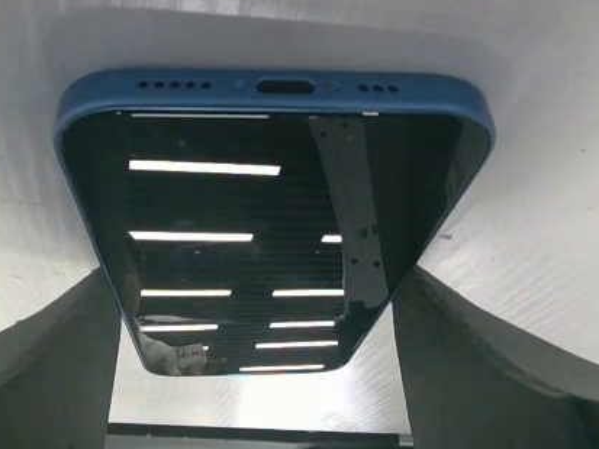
- Which is nearest the camera out of the point at [212, 126] and the point at [327, 229]?
- The point at [212, 126].
- Distance of the point at [518, 254] relative to the point at [234, 76]? A rough figure will do. Say it as you would aloud.
- Nine centimetres.
- Along the viewing direction, how far away is the phone at [277, 160]? A rough figure will do. Say it as you would aloud.
- Nine centimetres.
- Find the distance between the point at [64, 430] and the camera. A rough figure will do. Say it as you would aloud.
- Nine centimetres.
- Checking: how far is the point at [518, 254] from my camera right now? A rough figure will do. Say it as you would aloud.
- Fourteen centimetres.
- camera to the point at [244, 335] distance pls
A rough figure will do. Say it as you would aloud.
- Sixteen centimetres.
